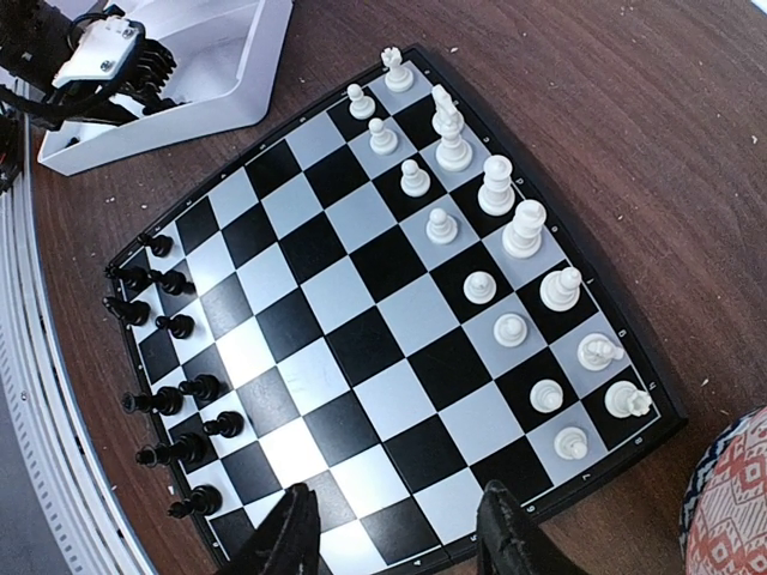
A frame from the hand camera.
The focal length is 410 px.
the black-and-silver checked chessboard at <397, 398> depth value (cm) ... 19.7
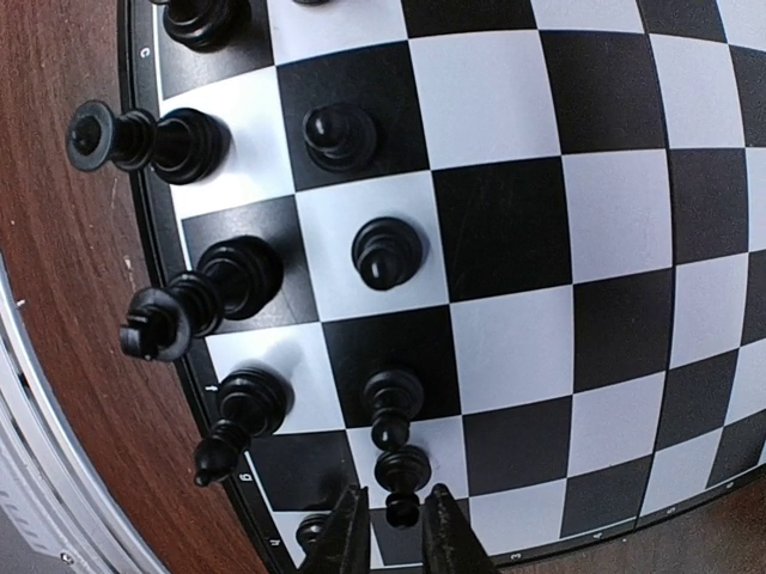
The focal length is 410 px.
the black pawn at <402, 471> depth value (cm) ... 10.0
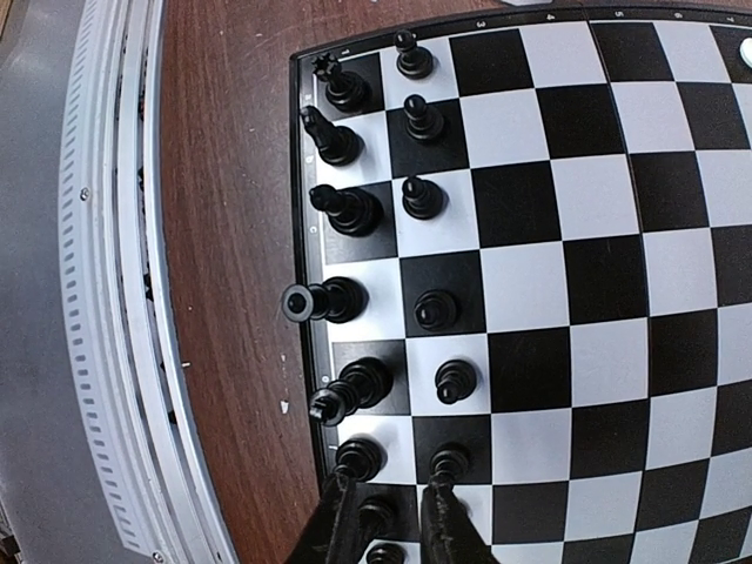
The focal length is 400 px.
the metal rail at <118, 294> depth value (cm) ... 22.6
